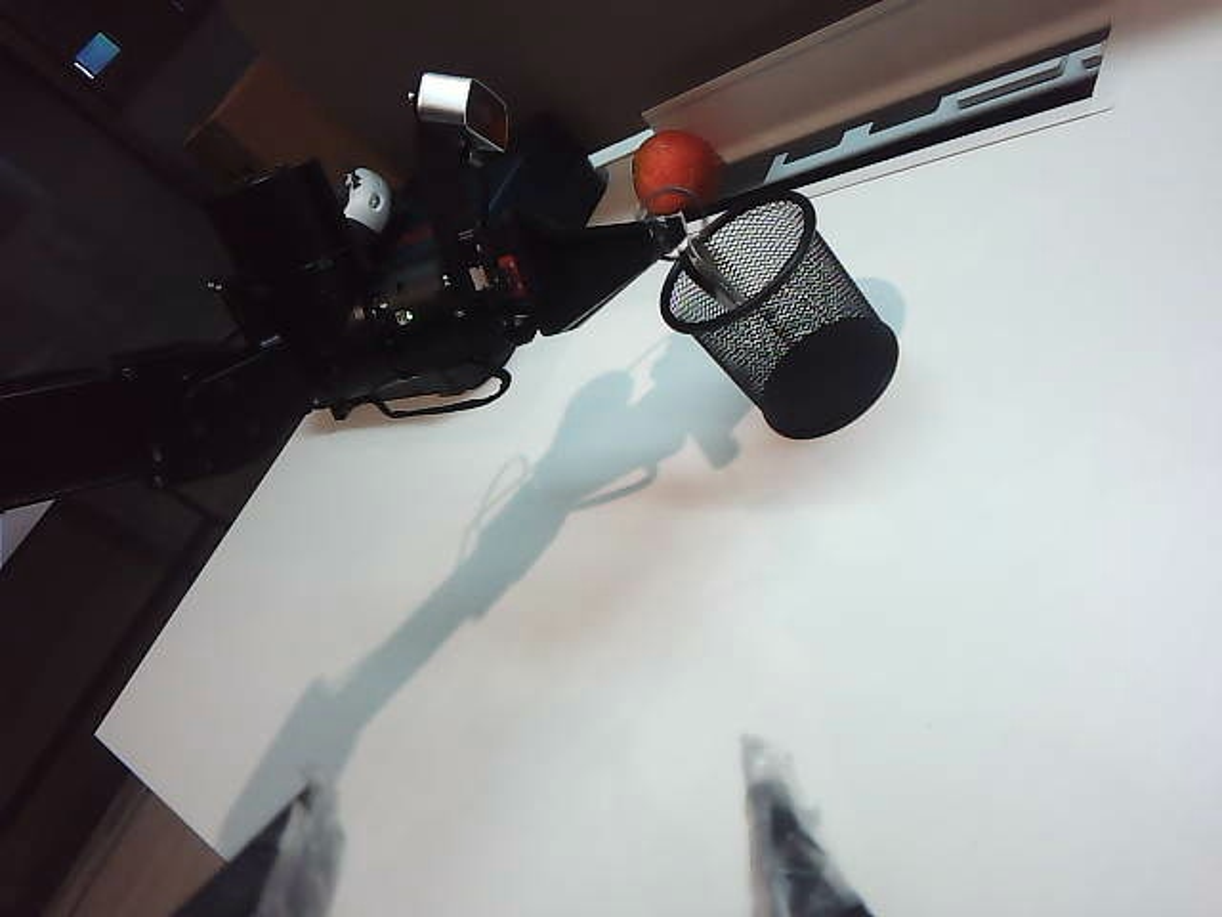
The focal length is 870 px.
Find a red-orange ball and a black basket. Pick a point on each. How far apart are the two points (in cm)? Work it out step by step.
Red-orange ball: at (673, 161), depth ≈ 70.2 cm
Black basket: at (795, 333), depth ≈ 43.0 cm
Offset in the image plane ≈ 18.2 cm
Depth offset = 70.2 - 43.0 = 27.2 cm
Straight-line distance = sqrt(offset in the image plane^2 + depth offset^2) = sqrt(18.2^2 + 27.2^2) = 32.7 cm
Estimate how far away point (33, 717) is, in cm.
247.7
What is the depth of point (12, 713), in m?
2.444
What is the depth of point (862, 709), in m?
0.358
